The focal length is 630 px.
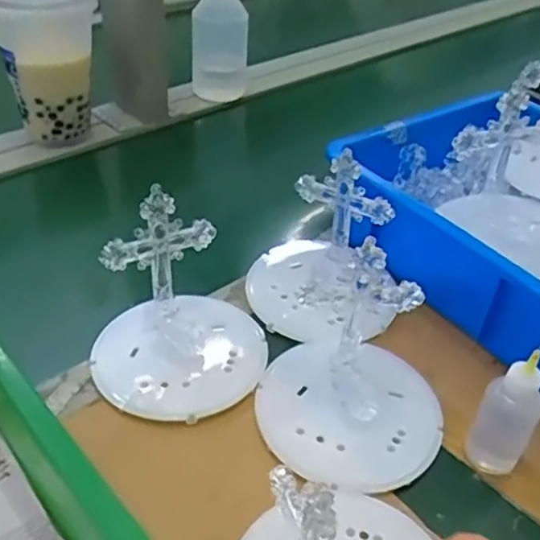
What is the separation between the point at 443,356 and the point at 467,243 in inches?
4.00

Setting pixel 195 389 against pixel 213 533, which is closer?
pixel 213 533

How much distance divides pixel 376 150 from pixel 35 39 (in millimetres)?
366

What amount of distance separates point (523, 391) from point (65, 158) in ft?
1.937

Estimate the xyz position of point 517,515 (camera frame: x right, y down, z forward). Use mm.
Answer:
(157, 156, 404)

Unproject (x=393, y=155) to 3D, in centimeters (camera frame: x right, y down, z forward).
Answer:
(12.1, -11.2, 61.7)

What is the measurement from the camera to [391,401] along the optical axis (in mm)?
454

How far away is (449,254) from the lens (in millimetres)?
490

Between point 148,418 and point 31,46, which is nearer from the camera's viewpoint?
point 148,418

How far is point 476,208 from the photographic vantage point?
56.8cm

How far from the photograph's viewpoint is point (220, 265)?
1.002m

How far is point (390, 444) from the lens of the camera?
42.8cm

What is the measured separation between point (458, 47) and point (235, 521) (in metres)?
1.087

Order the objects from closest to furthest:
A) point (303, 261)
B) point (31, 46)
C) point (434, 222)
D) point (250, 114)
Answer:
1. point (434, 222)
2. point (303, 261)
3. point (31, 46)
4. point (250, 114)

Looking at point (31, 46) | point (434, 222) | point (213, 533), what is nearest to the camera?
point (213, 533)

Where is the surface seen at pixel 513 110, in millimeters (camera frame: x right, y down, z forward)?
(192, -125, 495)

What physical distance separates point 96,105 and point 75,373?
48.6cm

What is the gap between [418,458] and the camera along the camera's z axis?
42.3cm

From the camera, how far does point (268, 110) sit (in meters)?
0.944

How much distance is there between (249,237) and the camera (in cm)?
101.3

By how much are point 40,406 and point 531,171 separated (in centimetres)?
46.9

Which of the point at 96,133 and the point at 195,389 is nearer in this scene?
the point at 195,389

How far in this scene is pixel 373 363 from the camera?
0.474 m
